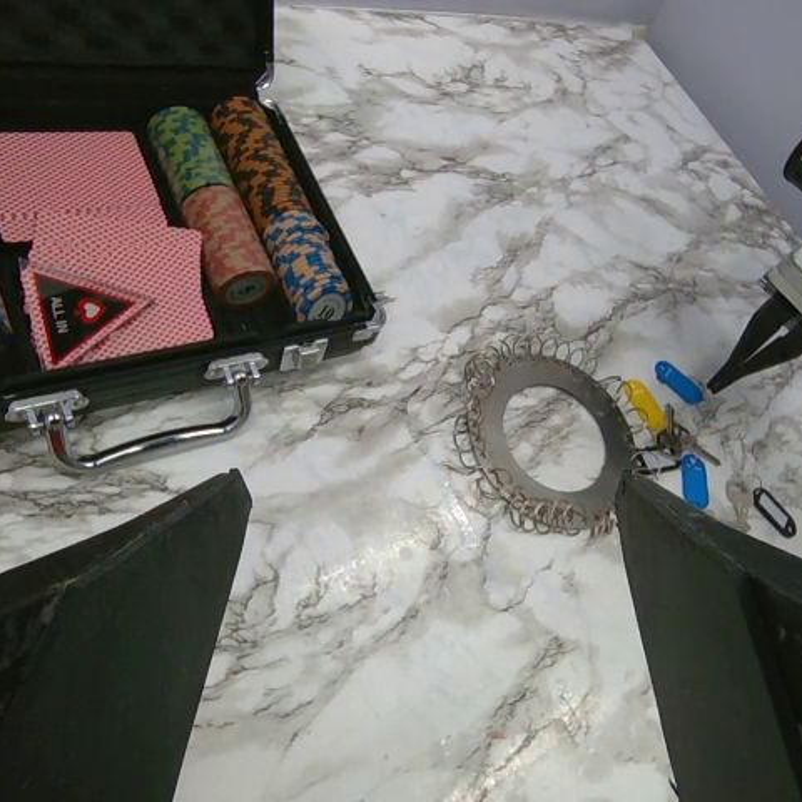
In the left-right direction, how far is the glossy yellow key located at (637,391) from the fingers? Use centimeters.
15.3 cm right
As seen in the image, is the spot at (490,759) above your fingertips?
no
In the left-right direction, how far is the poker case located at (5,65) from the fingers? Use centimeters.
26.8 cm left
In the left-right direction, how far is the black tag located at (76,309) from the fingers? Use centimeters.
20.5 cm left
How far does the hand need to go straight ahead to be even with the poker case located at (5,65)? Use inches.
13.0 in
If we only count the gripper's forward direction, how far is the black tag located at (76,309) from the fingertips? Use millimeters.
192 mm
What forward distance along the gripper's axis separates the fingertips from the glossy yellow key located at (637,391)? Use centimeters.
27.0 cm
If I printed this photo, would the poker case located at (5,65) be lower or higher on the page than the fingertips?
higher
